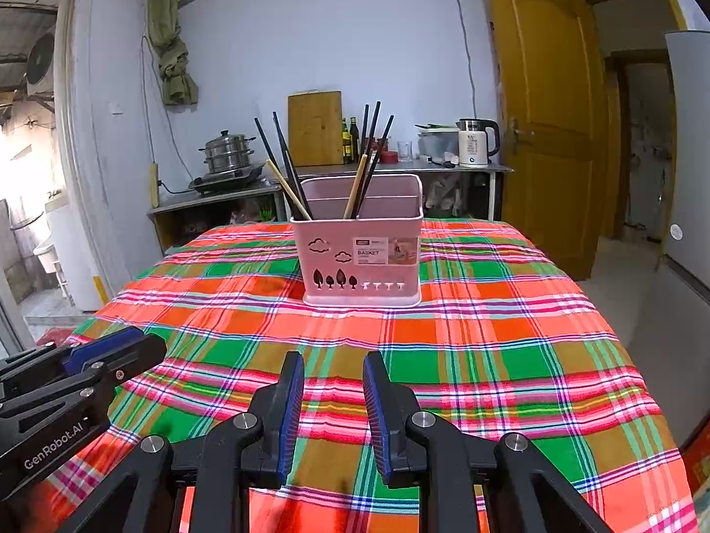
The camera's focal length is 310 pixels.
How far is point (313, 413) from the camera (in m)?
0.24
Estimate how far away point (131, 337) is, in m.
0.16
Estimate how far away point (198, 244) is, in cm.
66.6
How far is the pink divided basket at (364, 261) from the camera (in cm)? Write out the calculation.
Actual span ≈ 13.9 cm
Edge pixels: (295, 240), (419, 240)
Span in pixels = 419 - 295 = 124 px
Depth = focal length * actual span / span in pixels = 310 * 13.9 / 124 = 34.8 cm
